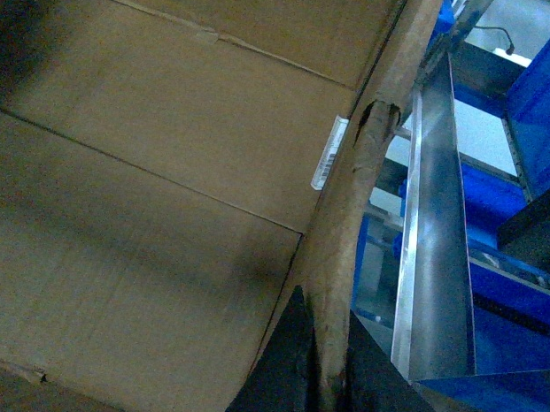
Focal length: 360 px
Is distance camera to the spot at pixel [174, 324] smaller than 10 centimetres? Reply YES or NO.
NO

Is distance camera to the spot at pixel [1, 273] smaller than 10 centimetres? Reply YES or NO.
NO

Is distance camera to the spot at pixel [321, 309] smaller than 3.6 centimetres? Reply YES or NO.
NO

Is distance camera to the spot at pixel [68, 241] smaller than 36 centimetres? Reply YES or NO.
YES

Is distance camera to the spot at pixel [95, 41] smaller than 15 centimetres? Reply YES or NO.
NO

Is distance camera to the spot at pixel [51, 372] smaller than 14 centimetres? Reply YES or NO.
NO

